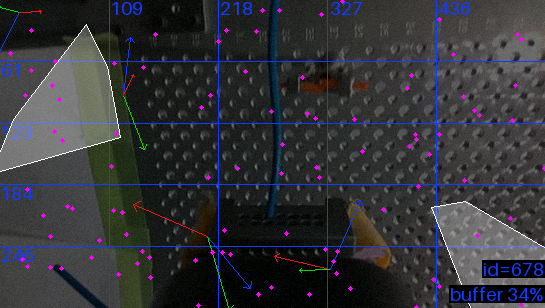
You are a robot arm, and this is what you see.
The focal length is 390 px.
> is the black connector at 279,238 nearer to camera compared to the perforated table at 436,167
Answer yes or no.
Yes
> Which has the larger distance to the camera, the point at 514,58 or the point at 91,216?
The point at 91,216
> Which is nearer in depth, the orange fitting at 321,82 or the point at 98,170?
The orange fitting at 321,82
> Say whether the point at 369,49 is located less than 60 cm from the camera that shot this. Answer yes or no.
Yes
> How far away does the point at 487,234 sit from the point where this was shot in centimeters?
Around 34.9 cm
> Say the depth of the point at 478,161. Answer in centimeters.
Around 33.2 cm
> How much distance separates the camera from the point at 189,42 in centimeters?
Around 34.2 cm
